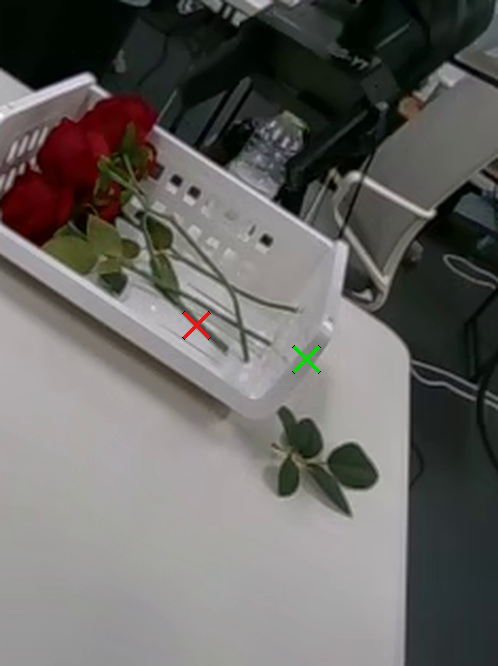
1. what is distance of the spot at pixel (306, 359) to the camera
about 74.6 centimeters
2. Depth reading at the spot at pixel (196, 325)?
about 85.2 centimeters
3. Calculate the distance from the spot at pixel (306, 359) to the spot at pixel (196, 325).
about 15.2 centimeters
